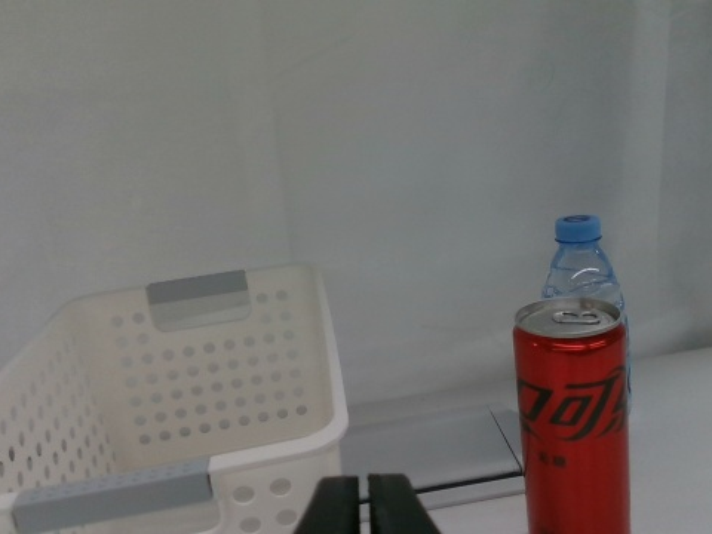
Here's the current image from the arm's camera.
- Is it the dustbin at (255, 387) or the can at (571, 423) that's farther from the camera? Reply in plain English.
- Farther: the dustbin
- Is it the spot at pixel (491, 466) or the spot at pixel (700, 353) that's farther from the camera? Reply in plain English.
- Farther: the spot at pixel (700, 353)
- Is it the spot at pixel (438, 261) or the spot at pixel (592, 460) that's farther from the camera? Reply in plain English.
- Farther: the spot at pixel (438, 261)
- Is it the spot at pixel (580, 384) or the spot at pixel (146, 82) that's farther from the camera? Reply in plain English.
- Farther: the spot at pixel (146, 82)
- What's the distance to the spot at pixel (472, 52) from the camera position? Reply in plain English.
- The depth is 502 mm.
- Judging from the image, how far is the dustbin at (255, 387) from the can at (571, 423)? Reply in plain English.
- They're about 269 mm apart.
